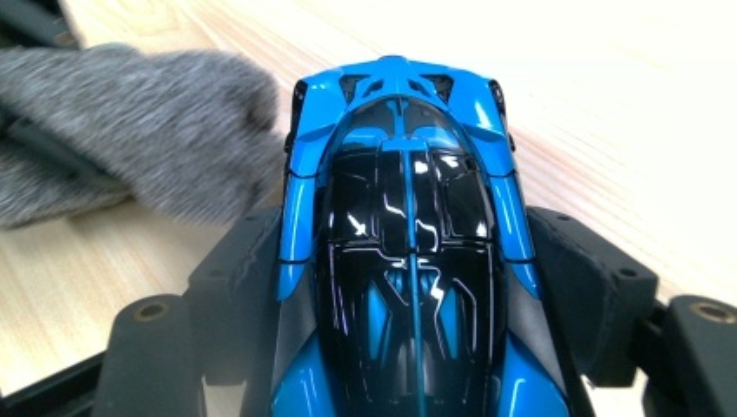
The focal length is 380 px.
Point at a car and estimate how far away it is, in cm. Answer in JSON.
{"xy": [404, 242], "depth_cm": 7.3}
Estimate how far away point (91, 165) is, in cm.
13.4
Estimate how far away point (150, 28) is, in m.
0.26
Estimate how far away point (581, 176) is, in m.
0.17
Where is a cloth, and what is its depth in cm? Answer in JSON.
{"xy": [138, 157], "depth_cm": 12.6}
